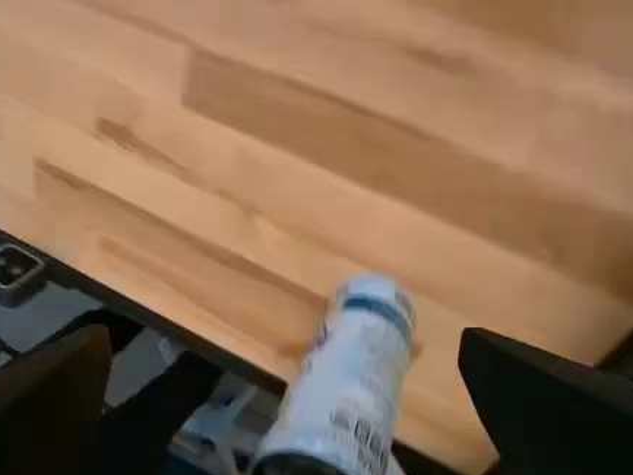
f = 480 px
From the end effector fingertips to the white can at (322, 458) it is 112 millimetres.
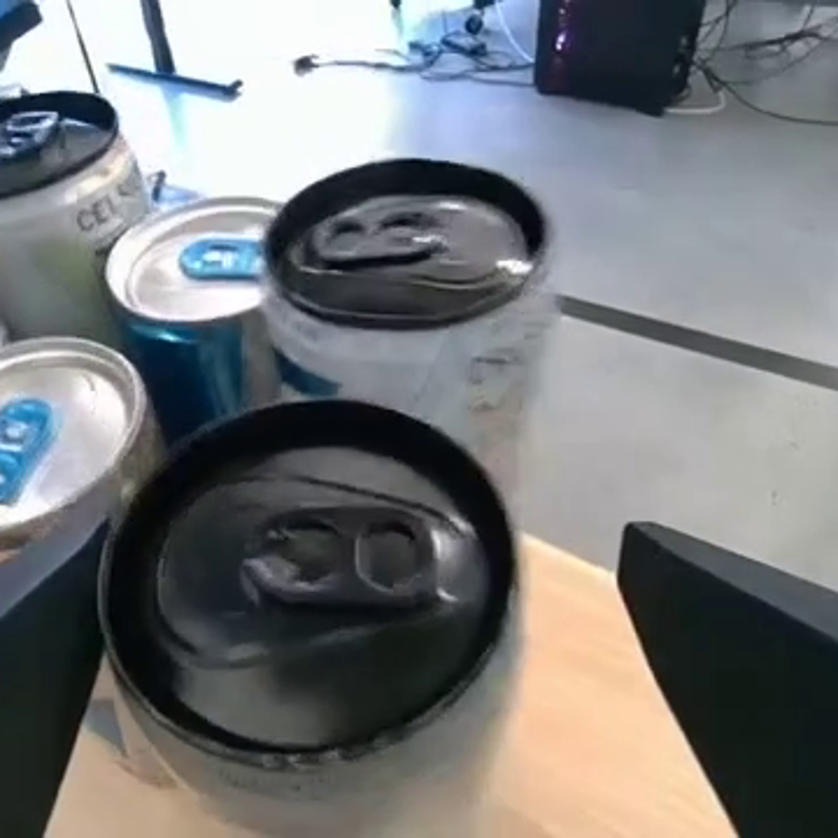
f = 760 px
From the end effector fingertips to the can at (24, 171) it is 134 millimetres.
